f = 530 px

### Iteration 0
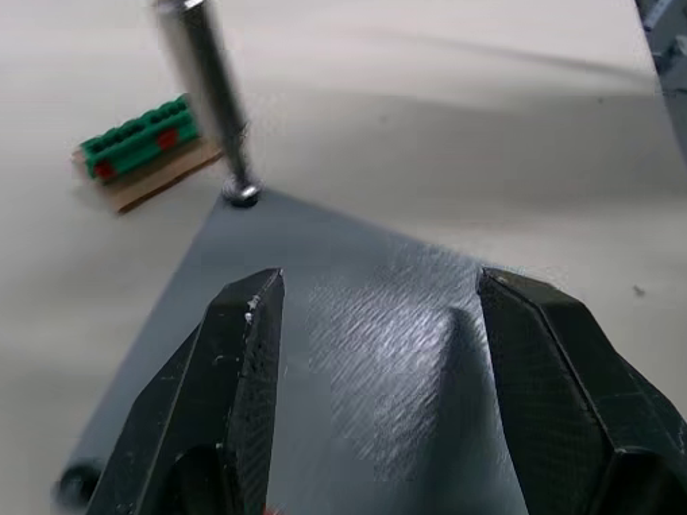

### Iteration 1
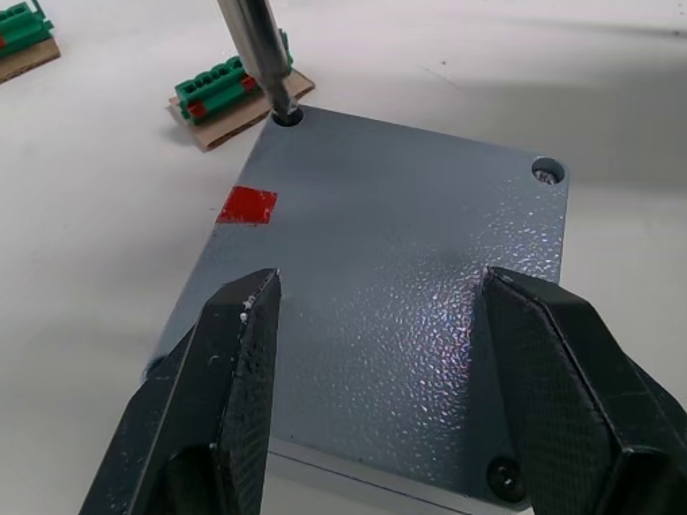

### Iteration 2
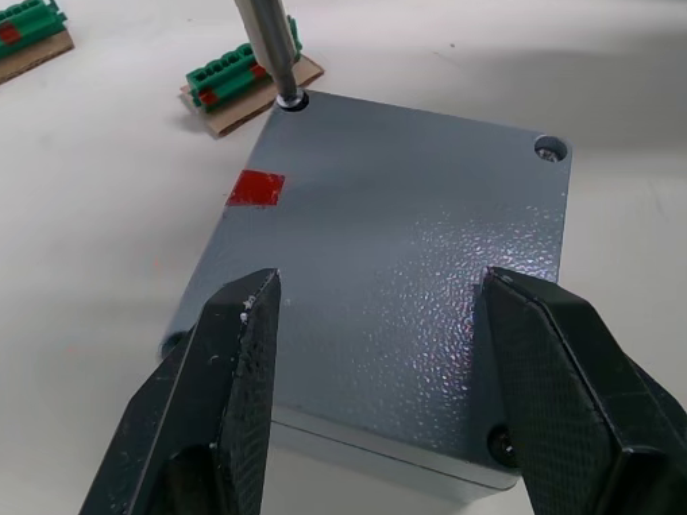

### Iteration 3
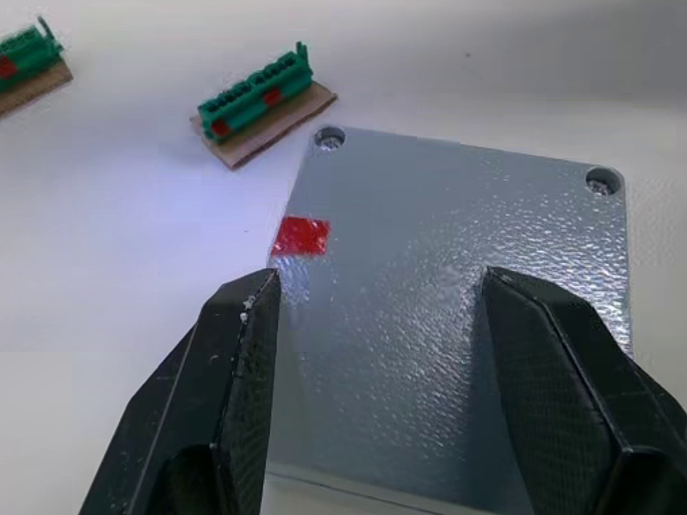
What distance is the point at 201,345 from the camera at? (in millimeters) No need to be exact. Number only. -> 69
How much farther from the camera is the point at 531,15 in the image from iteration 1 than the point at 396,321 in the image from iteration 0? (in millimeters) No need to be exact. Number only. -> 130
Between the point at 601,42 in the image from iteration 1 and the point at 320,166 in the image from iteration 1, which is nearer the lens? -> point at 320,166 in the image from iteration 1
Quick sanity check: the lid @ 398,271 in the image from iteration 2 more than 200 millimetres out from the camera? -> Nope.
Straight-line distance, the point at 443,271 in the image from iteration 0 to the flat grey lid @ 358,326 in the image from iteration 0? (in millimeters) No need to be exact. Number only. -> 24
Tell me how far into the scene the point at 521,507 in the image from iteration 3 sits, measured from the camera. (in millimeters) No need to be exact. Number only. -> 84
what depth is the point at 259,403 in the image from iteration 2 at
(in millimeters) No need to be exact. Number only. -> 76
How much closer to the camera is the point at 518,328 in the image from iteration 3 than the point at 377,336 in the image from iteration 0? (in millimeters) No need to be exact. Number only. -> 25
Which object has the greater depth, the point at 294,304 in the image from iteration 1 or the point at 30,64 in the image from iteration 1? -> point at 30,64 in the image from iteration 1
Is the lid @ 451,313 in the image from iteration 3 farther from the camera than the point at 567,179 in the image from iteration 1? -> Nope.
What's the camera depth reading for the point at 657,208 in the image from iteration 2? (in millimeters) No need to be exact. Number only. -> 177
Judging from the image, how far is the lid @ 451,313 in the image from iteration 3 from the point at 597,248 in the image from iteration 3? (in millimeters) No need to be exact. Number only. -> 37
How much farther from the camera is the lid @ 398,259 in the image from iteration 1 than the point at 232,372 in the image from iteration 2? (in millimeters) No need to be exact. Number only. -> 44
